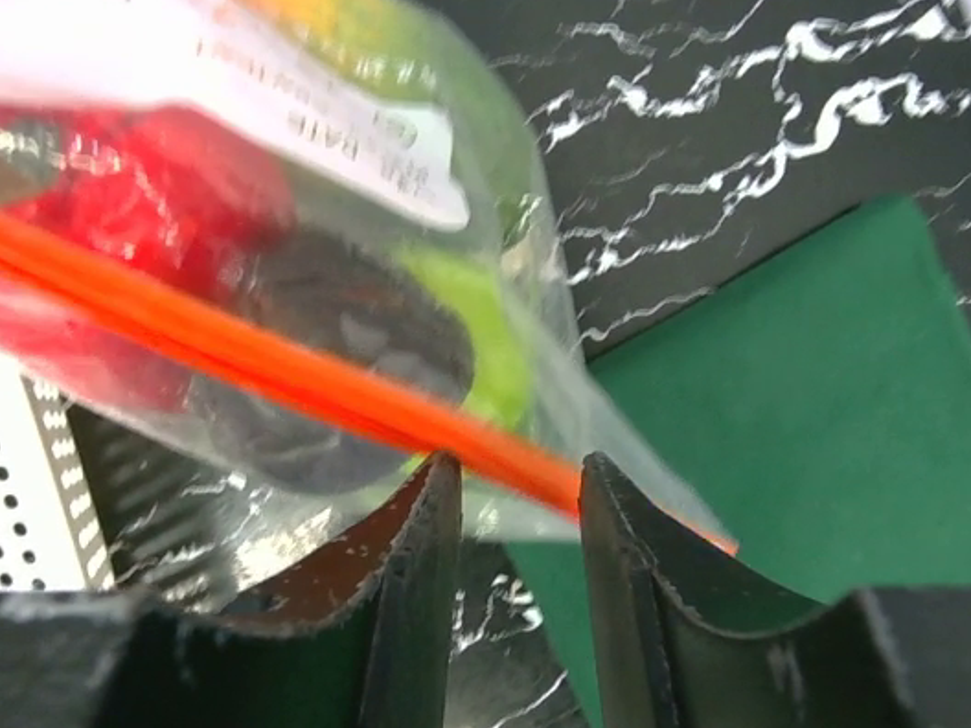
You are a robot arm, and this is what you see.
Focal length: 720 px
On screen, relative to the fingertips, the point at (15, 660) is lower.
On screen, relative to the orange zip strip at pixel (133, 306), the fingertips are lower.
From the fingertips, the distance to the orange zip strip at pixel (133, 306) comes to 8 cm.
